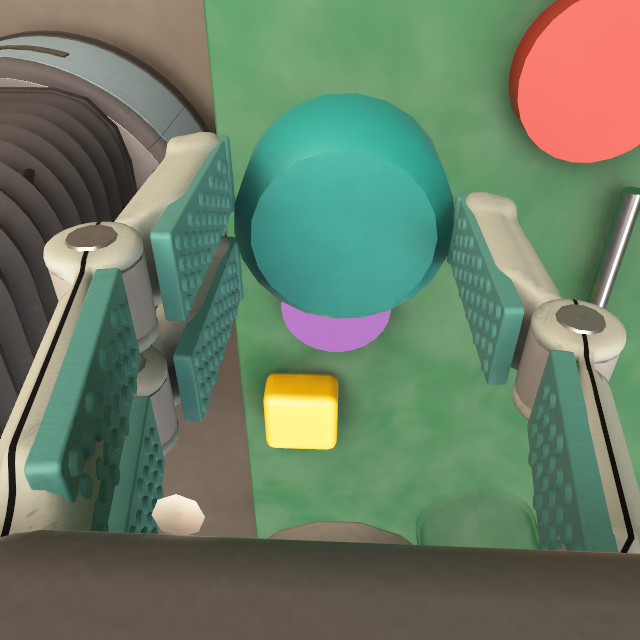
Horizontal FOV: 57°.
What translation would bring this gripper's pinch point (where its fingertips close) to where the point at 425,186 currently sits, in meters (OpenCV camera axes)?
(0.018, -0.016, -0.001)

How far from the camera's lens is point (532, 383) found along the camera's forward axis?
101mm

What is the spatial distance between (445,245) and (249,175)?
5.0 centimetres

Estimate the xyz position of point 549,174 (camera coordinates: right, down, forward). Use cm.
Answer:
(11.3, -7.1, 29.0)

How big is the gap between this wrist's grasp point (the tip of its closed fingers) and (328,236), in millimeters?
10

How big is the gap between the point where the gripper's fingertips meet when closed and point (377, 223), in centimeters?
1.3

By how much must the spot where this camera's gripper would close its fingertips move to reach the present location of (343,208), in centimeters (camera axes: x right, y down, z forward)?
(0.0, -1.2, 0.2)

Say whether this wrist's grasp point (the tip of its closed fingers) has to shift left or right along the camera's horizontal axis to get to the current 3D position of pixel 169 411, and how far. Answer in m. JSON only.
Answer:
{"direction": "left", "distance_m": 0.034}

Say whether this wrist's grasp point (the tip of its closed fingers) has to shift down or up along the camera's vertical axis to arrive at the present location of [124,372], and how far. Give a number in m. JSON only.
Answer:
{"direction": "down", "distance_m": 0.021}

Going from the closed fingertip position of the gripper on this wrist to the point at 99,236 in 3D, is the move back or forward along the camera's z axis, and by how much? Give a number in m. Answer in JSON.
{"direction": "back", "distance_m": 0.040}

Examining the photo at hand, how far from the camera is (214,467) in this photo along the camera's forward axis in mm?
1516

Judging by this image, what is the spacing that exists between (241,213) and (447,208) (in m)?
0.048

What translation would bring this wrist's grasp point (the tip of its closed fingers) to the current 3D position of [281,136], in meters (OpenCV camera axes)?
(-0.014, -0.028, 0.000)

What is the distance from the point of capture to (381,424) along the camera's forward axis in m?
0.394

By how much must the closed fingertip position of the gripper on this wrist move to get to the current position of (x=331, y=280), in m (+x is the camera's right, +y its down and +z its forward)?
(-0.002, 0.004, 0.014)

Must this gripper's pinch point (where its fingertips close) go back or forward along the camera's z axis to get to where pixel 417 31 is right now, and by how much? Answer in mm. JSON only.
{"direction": "forward", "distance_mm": 123}

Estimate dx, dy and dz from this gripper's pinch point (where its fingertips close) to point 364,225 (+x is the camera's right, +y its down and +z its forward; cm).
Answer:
(0.5, -0.9, 0.5)

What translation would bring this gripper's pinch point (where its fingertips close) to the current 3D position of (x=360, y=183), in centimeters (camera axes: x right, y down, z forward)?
(0.4, -1.7, -0.1)

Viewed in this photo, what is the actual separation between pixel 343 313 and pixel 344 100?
5.2 cm

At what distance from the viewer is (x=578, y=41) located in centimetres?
23.9
